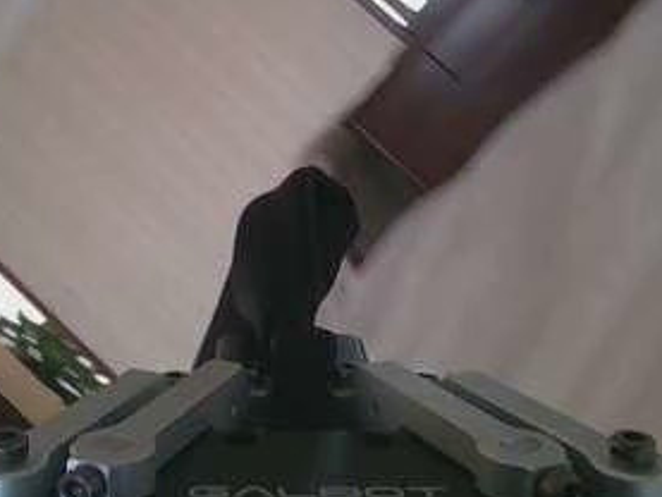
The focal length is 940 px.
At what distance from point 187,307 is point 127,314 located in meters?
0.34

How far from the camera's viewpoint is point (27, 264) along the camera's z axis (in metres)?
4.57

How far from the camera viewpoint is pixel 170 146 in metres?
4.04

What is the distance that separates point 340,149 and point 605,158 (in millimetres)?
2345

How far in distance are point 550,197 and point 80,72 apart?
11.318 feet

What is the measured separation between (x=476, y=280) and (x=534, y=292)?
16.7 centimetres

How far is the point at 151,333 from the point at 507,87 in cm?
223.3

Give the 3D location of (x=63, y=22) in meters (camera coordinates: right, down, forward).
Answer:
(-1.174, -0.989, 3.955)

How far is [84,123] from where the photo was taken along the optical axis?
162.71 inches

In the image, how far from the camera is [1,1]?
3912mm

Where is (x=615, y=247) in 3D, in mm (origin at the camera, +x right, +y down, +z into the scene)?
(192, -2, 660)

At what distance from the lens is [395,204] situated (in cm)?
337.3

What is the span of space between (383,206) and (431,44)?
0.62m

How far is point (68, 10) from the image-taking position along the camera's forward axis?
12.857 ft

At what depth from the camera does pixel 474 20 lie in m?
2.97

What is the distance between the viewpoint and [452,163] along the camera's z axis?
3.19 m

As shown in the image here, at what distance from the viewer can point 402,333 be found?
1006 millimetres

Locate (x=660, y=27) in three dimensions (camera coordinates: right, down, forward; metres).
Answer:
(0.393, -0.266, 1.135)
